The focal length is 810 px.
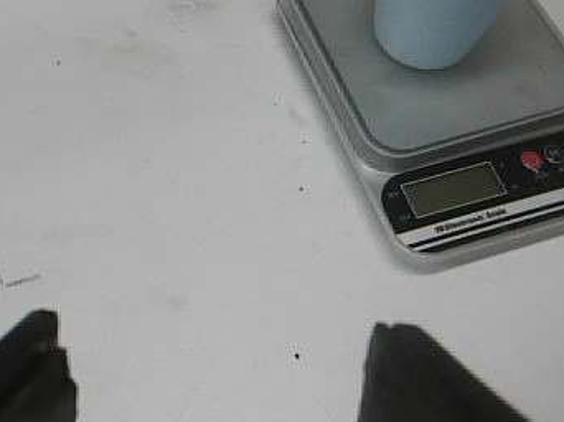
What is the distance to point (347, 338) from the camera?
1.343 feet

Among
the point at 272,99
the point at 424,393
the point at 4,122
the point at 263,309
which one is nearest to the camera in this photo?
the point at 424,393

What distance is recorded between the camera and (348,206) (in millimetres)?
446

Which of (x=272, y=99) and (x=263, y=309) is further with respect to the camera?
(x=272, y=99)

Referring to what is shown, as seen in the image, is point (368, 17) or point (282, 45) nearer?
point (368, 17)

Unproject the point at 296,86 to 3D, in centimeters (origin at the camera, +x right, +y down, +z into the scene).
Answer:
(0.8, -7.5, 48.4)

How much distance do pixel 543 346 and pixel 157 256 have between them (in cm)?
20.1

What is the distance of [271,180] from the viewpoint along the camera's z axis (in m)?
0.449

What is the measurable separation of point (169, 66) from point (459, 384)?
0.407 metres

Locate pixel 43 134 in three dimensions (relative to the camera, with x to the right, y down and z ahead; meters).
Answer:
(-0.134, -0.043, 0.446)

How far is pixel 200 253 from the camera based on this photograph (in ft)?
1.385

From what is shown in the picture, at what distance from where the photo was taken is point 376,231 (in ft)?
1.447

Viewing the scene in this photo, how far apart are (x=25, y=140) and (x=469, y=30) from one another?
24.5 centimetres

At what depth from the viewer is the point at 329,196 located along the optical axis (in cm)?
44.8

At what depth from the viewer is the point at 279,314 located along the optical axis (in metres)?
0.411

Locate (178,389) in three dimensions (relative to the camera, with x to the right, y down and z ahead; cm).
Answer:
(-4.9, 8.5, 38.6)

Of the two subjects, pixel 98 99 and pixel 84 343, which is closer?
pixel 84 343

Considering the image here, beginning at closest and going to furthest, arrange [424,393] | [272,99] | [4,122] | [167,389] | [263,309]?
[424,393] < [167,389] < [263,309] < [4,122] < [272,99]

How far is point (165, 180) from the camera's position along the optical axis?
17.36 inches

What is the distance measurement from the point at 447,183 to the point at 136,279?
6.76 inches

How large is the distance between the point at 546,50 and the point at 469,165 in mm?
89

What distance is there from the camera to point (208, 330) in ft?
1.320

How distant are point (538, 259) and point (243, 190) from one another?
0.163 m
